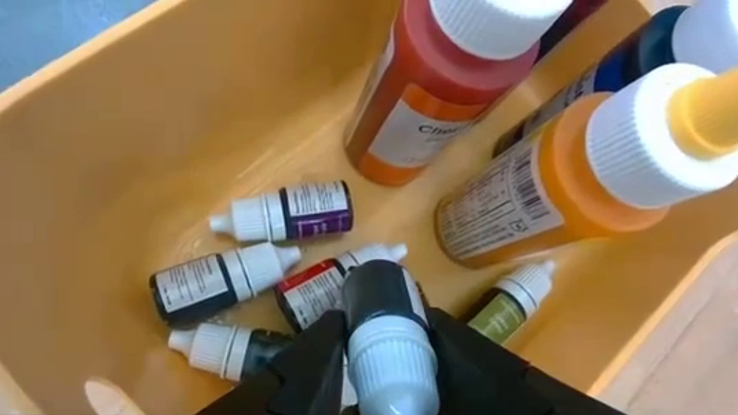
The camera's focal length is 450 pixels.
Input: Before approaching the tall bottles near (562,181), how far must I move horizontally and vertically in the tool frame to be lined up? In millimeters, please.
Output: 40 millimeters right, 36 millimeters up.
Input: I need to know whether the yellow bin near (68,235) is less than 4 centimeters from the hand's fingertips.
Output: no
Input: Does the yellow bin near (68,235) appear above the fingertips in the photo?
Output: Yes.
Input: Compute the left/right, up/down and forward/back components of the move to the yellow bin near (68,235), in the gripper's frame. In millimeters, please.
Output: 78 millimeters left, 22 millimeters up, 6 millimeters forward.
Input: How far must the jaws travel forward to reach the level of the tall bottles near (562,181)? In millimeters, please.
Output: 5 millimeters forward.
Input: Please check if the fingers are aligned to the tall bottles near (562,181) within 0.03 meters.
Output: no
